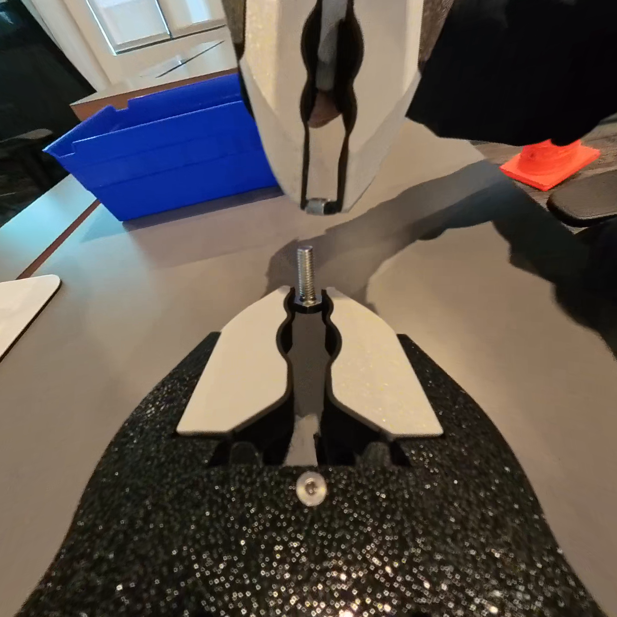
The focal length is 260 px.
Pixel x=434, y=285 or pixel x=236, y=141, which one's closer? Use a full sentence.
Comparing how far pixel x=236, y=141 and pixel x=434, y=285 are from the camera, the nearer is pixel x=434, y=285.

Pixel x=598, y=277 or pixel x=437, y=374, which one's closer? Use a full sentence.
Comparing how far pixel x=437, y=374 and pixel x=598, y=277 are from the camera, the nearer is pixel x=437, y=374.

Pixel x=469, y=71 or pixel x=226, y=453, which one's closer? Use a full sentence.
Comparing how far pixel x=226, y=453 and pixel x=469, y=71 are from the camera, the nearer is pixel x=226, y=453.

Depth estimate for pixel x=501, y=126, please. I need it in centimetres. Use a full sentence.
The camera is separated from pixel x=501, y=126 by 21.5cm.

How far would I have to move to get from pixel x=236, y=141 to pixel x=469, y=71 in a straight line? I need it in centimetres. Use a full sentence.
The distance of pixel x=236, y=141 from pixel x=469, y=71 is about 24.4cm.

